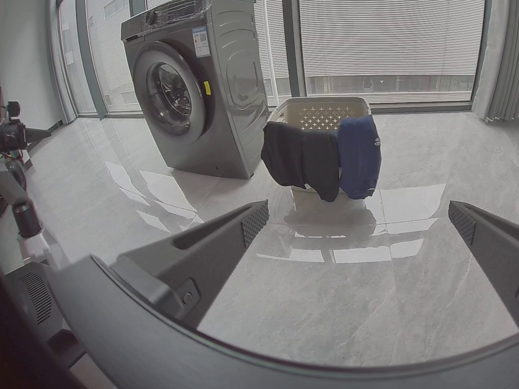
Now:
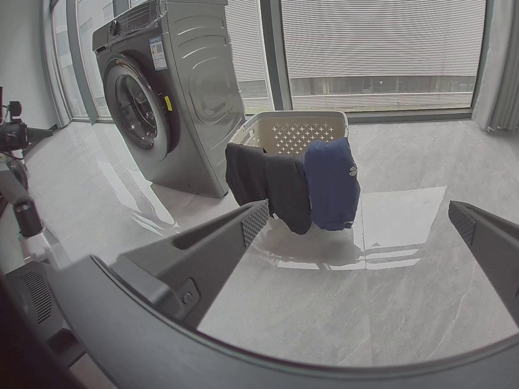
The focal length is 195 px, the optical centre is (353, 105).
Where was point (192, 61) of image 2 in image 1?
[229, 51]
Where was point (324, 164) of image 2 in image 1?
[354, 135]
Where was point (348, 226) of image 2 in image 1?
[370, 193]
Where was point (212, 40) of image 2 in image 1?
[244, 34]
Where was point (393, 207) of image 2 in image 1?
[406, 181]
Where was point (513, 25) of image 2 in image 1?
[508, 25]
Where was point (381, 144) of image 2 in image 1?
[390, 131]
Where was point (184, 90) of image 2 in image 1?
[222, 76]
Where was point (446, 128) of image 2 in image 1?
[448, 118]
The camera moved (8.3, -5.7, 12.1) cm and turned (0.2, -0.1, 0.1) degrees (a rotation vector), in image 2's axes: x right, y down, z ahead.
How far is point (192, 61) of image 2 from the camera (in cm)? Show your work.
In image 1: (229, 51)
Lens distortion: too large to triangulate
Depth ≈ 57.8 cm
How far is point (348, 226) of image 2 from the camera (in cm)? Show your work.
In image 1: (370, 193)
Lens distortion: too large to triangulate
Depth ≈ 57.2 cm
